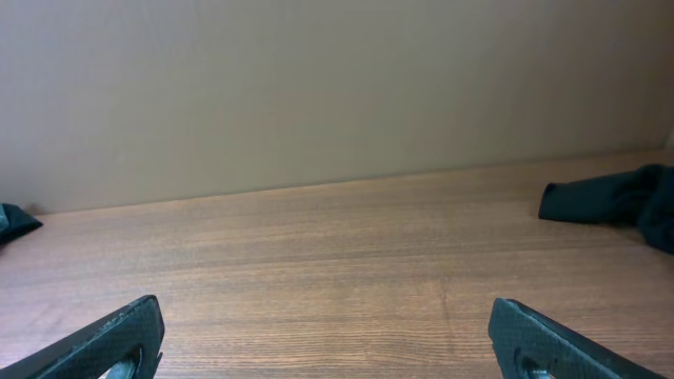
Input: Please determine whether the surface at (x=656, y=144) is closer to the camera than the surface at (x=361, y=341).
Output: No
Input: Please determine whether the surface at (x=339, y=283) is closer to the camera than the surface at (x=308, y=147).
Output: Yes
Input: Please determine whether the surface at (x=537, y=248) is closer to the camera than the surface at (x=302, y=113).
Output: Yes
Input: Say the depth of the surface at (x=115, y=139). (Unit: metres) A rough figure will do.
Output: 0.63
Input: Work out how far the surface at (x=115, y=139) is from the surface at (x=656, y=144). (Unit: metres) A rough figure will do.
Output: 0.96
Input: Determine the distance from the surface at (x=537, y=248) to the surface at (x=302, y=113). (Unit: metres) A rough figure will do.
Output: 0.40
Input: What is the true 3D distance from the surface at (x=339, y=283) to the surface at (x=308, y=147), in metres? A rough figure will do.
Output: 0.30
